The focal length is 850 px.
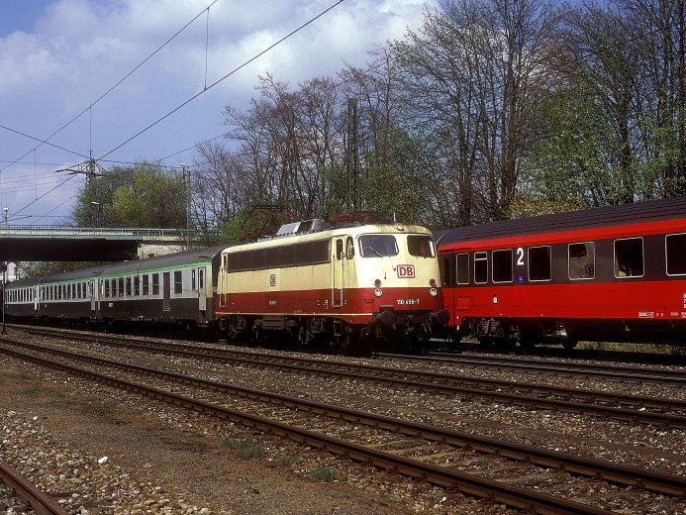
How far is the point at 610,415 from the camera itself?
1132cm

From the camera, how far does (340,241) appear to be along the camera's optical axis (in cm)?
2138

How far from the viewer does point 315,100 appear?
53.8 meters

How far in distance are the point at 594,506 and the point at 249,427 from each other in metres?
5.64

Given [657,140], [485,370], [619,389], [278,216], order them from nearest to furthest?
1. [619,389]
2. [485,370]
3. [657,140]
4. [278,216]

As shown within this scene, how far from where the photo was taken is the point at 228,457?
964cm

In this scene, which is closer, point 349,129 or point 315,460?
point 315,460

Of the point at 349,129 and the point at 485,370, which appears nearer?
the point at 485,370

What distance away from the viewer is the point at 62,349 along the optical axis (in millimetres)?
28387

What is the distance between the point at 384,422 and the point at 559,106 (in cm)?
2197

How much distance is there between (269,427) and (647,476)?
5091 mm

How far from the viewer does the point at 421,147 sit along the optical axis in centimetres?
3708

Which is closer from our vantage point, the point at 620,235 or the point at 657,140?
the point at 620,235

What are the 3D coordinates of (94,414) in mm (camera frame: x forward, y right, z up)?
(13136, -3855, -2435)

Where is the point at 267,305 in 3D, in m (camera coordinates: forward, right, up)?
(24.85, -2.21, -1.41)

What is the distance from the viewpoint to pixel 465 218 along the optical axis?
37.9 m

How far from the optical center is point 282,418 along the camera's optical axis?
12042mm

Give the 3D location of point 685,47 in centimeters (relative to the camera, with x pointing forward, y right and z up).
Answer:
(3274, 1327, 815)

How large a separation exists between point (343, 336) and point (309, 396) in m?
8.53

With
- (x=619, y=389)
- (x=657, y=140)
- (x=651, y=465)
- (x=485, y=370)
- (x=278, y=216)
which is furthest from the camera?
(x=278, y=216)

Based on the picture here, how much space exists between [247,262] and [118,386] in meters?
9.98

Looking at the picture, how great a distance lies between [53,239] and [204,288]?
41879mm

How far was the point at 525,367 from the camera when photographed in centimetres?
1744
